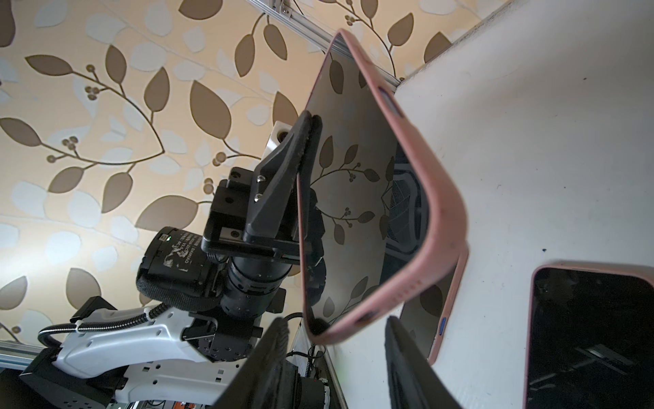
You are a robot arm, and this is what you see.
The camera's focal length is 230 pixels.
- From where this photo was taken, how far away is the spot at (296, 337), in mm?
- 711 millimetres, roughly.
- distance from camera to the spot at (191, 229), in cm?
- Around 64.7 centimetres.
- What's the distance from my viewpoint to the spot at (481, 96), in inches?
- That's 14.6 inches.
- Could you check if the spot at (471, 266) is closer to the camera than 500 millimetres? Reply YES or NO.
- YES.
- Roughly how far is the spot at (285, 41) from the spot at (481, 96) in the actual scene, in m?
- Approximately 0.580 metres.
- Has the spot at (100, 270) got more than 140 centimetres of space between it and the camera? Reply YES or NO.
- NO.
